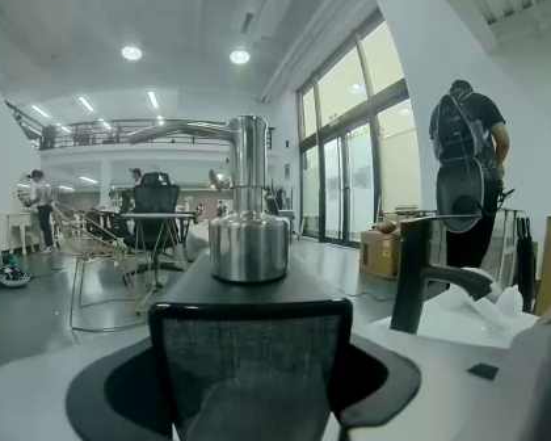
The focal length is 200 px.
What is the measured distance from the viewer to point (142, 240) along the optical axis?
48.05 inches

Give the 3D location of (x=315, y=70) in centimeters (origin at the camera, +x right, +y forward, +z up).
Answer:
(110.6, 436.5, 375.0)

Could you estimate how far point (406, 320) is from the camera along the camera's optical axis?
0.228m

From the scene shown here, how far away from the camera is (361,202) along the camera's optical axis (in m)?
3.693

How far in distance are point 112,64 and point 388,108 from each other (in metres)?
6.124

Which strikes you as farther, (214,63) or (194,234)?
(214,63)

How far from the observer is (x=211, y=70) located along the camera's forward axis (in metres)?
4.370

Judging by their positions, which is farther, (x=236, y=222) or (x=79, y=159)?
(x=79, y=159)

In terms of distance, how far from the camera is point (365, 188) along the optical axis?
3.597 meters

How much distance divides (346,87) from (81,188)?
6.797 metres

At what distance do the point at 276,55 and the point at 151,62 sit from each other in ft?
10.225

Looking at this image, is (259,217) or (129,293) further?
(129,293)

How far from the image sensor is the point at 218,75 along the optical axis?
4.558m

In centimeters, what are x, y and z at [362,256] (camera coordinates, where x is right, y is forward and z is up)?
(107.3, 236.5, -43.2)

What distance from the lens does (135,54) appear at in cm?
319.7

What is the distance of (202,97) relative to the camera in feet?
15.791

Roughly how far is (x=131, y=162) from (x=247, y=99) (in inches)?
147.11
